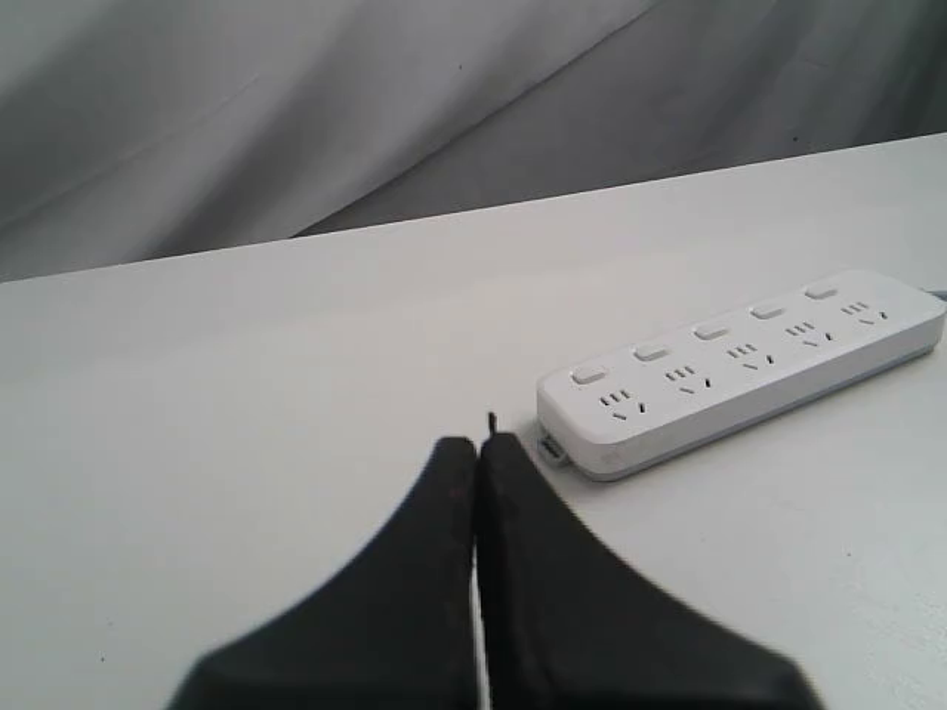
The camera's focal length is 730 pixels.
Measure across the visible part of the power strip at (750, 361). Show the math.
Actual size ≈ 25.0 cm
Edge pixels: (541, 443), (928, 293)
Size in the image = √((928 - 541)² + (443 - 293)²) = 415 px
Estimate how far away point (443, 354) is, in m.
0.484
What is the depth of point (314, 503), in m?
0.379
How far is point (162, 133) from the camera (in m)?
0.864
